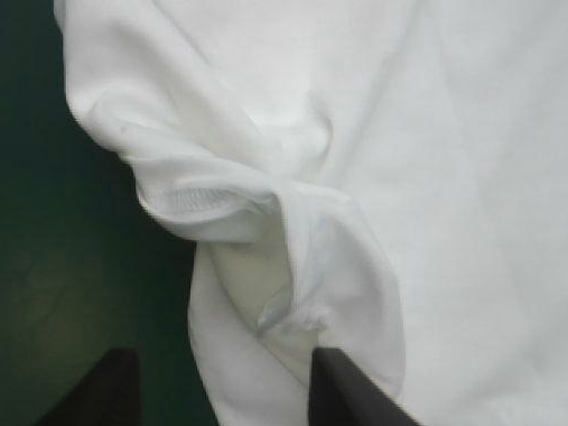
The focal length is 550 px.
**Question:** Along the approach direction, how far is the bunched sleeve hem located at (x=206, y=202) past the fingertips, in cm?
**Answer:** approx. 4.6 centimeters

